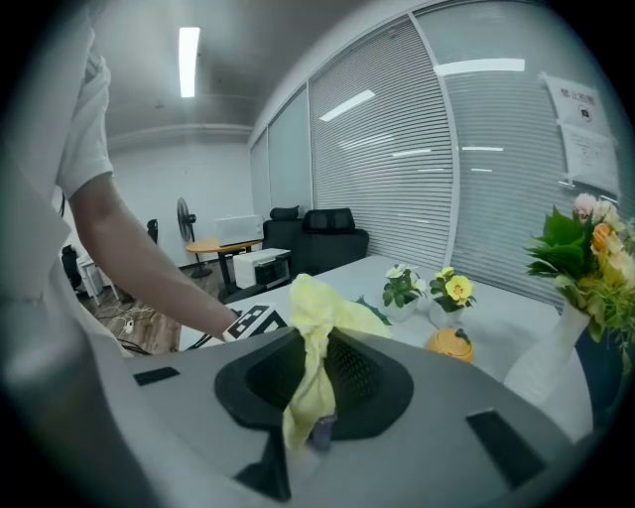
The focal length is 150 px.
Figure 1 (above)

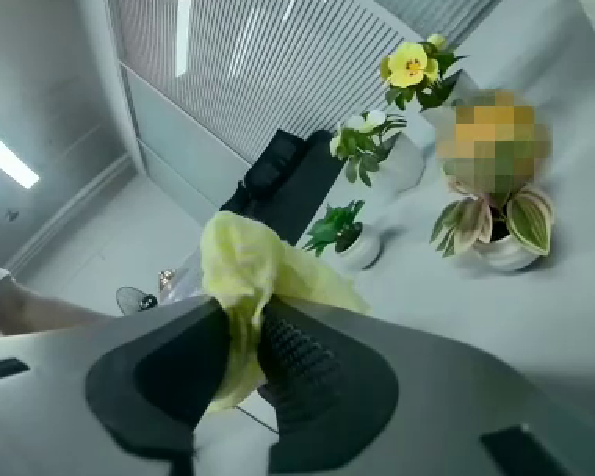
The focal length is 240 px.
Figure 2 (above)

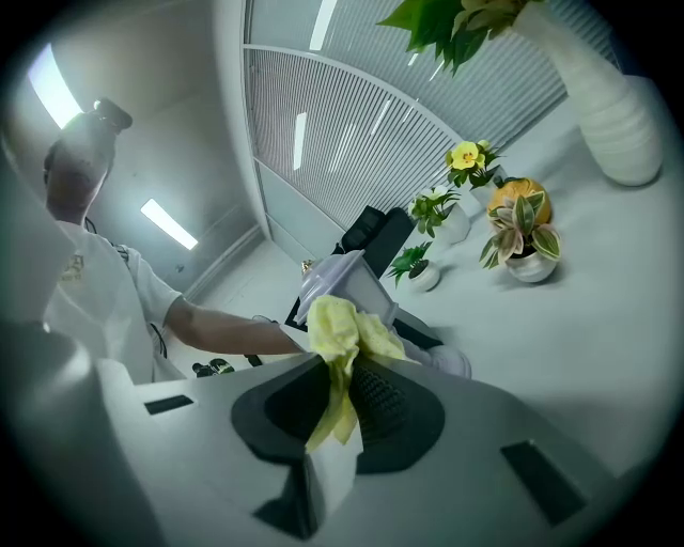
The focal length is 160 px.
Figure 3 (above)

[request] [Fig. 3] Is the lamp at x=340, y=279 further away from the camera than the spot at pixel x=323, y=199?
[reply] No.
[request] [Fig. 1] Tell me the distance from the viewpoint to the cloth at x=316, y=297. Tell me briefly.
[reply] It's roughly 0.11 m from the lens.
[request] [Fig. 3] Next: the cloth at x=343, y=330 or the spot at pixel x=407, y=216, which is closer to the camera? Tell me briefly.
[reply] The closer one is the cloth at x=343, y=330.
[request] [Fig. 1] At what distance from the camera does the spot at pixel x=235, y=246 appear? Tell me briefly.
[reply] Roughly 1.35 m.
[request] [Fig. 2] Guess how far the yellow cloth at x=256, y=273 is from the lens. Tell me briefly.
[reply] About 0.11 m.
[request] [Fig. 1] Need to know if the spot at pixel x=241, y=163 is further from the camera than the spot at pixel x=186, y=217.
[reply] Yes.
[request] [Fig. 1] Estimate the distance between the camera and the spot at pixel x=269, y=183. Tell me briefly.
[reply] About 2.14 m.
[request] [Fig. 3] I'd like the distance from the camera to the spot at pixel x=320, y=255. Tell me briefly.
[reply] Approximately 2.34 m.
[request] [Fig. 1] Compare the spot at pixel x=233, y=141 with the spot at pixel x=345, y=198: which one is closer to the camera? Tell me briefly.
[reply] That's the spot at pixel x=345, y=198.
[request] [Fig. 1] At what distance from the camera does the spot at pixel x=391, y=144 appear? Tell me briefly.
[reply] About 0.69 m.
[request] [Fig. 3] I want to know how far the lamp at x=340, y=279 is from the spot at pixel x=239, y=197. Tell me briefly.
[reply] Around 3.15 m, point to point.
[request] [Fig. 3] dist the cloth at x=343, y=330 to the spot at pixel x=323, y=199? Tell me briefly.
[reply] Somewhere around 1.42 m.
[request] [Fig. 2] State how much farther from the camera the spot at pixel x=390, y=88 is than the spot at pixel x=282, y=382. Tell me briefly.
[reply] Roughly 0.19 m farther from the camera.
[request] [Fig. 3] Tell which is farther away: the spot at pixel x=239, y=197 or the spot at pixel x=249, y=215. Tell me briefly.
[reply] The spot at pixel x=249, y=215 lies farther out.
